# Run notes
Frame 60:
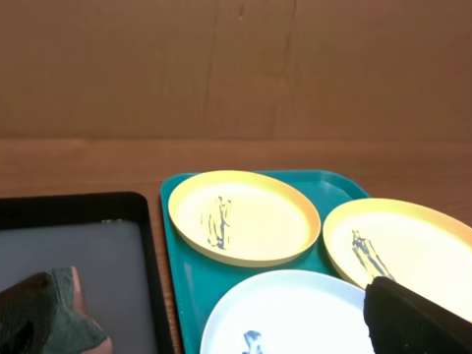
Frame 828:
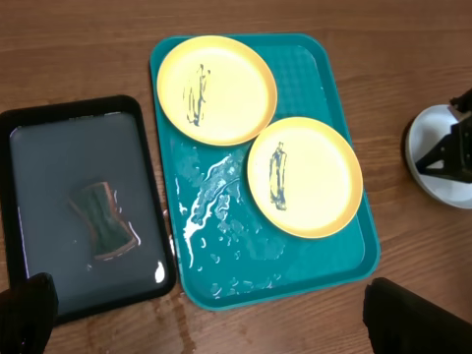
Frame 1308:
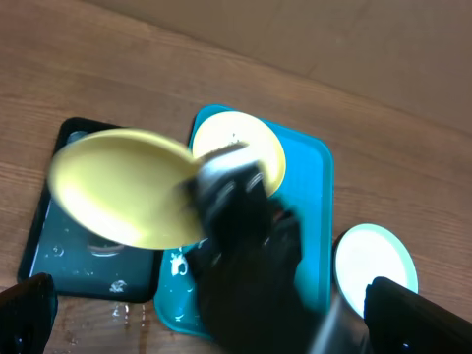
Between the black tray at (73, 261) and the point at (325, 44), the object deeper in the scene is the point at (325, 44).
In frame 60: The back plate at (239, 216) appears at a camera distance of 41 centimeters.
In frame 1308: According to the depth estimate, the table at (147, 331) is 46 centimeters from the camera.
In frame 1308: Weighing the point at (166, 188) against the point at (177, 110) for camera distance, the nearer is the point at (166, 188).
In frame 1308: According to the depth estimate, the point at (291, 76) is 76 centimeters from the camera.
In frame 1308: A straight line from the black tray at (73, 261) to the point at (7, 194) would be 14 centimeters long.
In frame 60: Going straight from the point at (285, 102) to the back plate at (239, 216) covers 33 centimeters.
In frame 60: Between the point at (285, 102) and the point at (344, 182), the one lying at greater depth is the point at (285, 102).
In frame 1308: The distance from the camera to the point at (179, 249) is 52 centimeters.
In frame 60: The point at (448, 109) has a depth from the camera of 79 centimeters.
